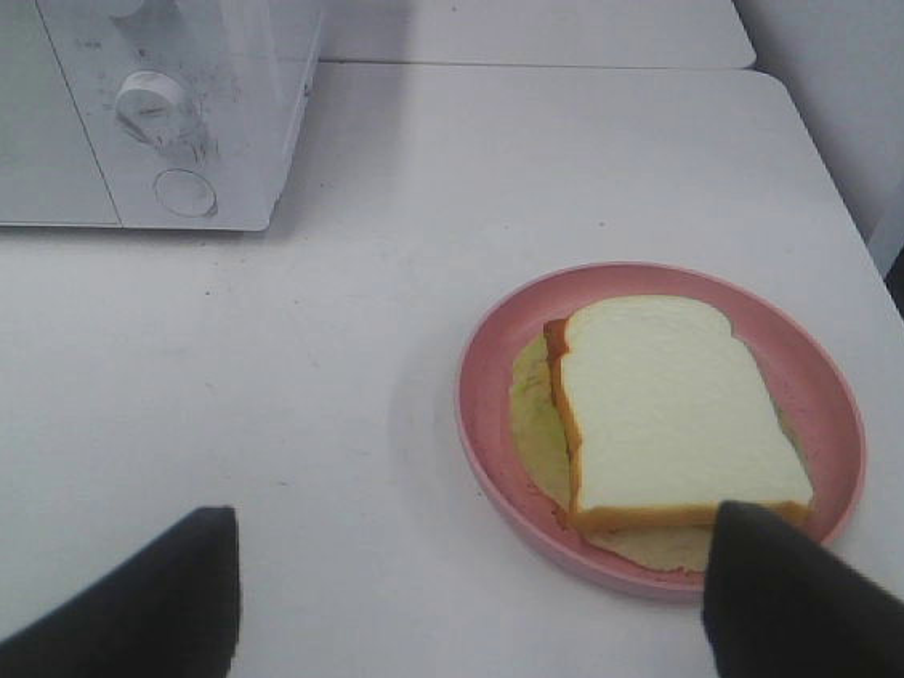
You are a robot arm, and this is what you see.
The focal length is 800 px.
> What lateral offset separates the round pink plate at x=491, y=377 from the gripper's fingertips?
1.6 cm right
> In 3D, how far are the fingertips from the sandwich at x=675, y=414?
Approx. 28.5 cm
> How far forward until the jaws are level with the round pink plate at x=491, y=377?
Approx. 31.5 cm
